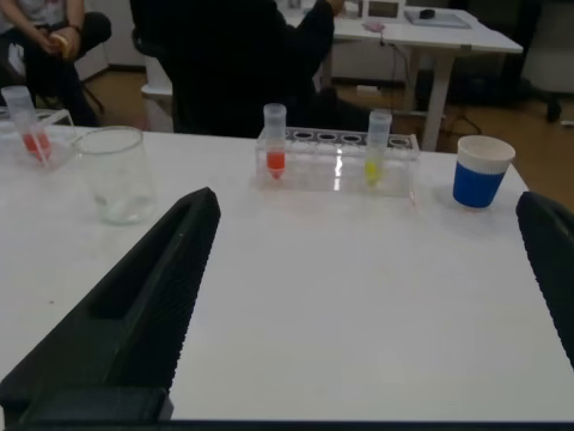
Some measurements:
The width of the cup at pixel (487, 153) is 6.7 cm.
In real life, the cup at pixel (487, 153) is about 10.2 cm long.
